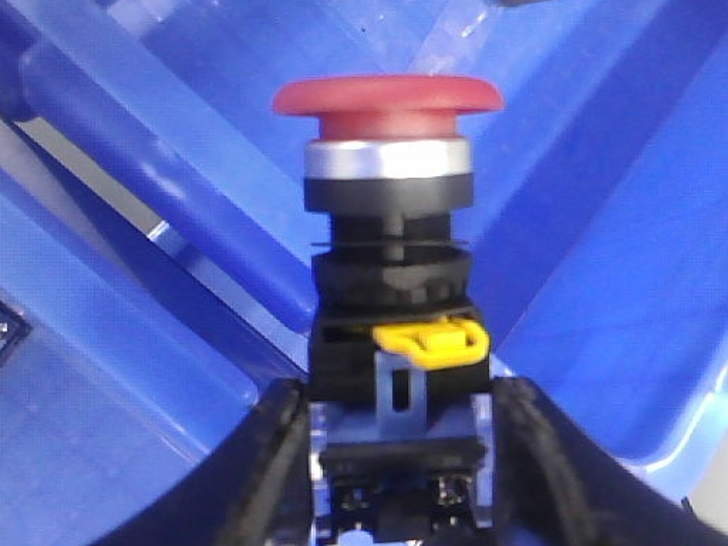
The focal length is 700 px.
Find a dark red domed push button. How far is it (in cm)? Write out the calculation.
Pixel: (357, 107)
Edge pixels: (278, 111), (502, 103)
Size in pixels = √((502 − 278)² + (111 − 103)²) = 224 px
True size ≈ 3.6 cm
Distance from the camera = focal length × true size ÷ size in pixels = 700 × 3.6 ÷ 224 = 11.2 cm
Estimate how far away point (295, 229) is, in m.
0.173
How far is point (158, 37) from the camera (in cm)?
33.5
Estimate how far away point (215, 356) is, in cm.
16.4
